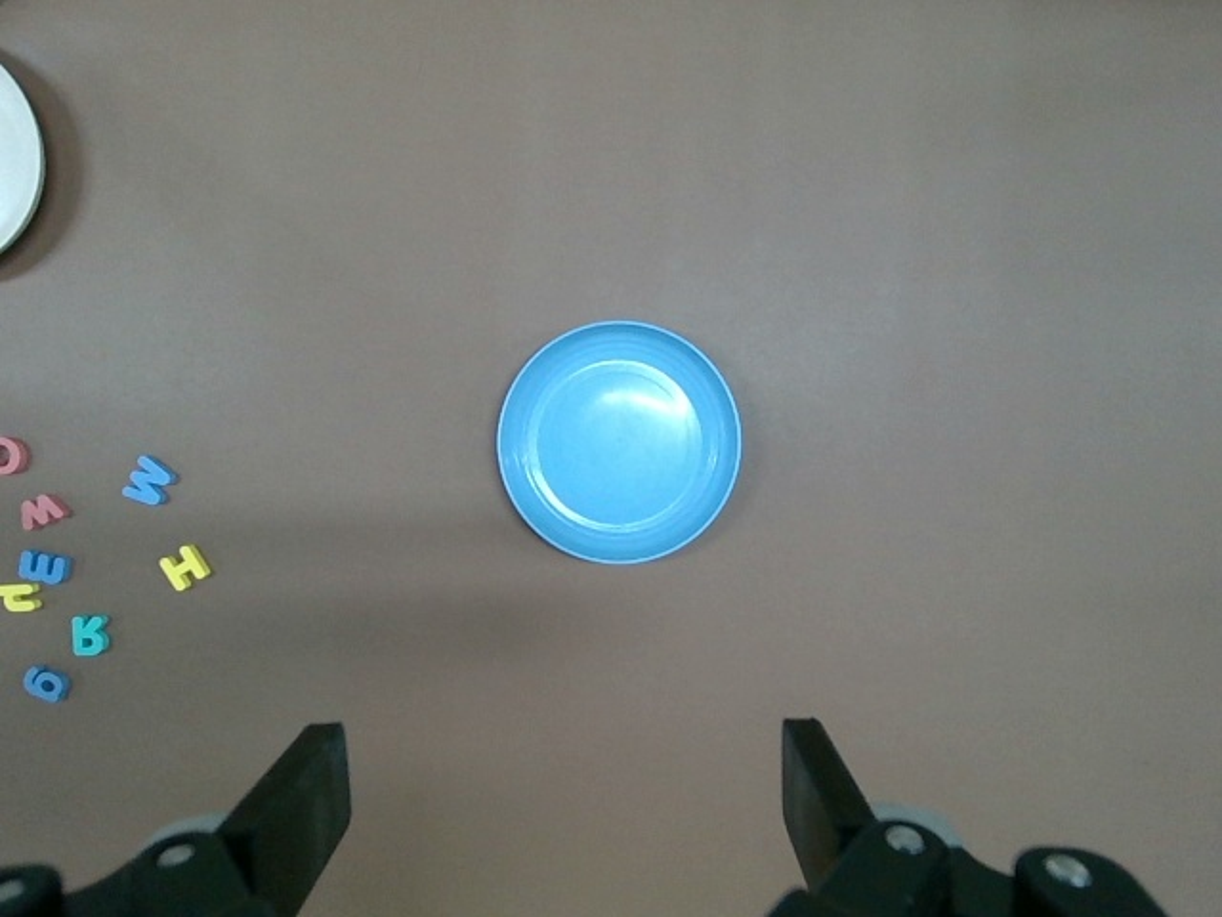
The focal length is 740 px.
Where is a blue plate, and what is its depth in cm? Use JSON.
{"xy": [621, 434], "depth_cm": 61.9}
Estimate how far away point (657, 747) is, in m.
0.64
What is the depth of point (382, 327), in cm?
61.8
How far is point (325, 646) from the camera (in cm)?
63.4
